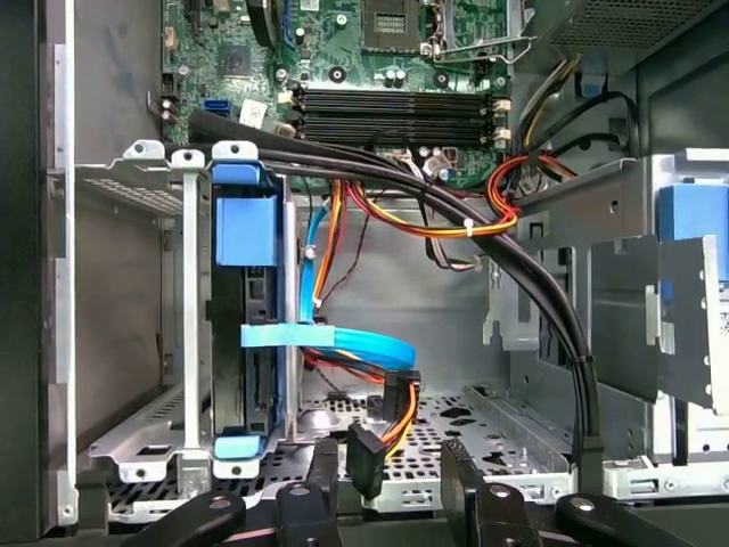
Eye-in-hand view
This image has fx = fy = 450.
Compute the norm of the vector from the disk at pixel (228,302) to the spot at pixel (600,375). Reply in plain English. Best guess: 18.3 centimetres.
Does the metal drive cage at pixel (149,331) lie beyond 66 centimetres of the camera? Nope
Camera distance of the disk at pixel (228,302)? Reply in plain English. About 17.7 centimetres from the camera.
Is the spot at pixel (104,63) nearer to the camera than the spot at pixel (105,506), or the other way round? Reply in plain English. The spot at pixel (105,506), I think.
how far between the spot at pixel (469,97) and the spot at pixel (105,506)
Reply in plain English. Just about 31.4 centimetres.
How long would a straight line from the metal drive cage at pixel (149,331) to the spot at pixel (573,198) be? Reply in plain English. They're about 26.9 centimetres apart.
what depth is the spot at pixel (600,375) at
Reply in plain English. 22.4 centimetres.
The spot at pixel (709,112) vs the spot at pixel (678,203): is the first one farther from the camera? Yep
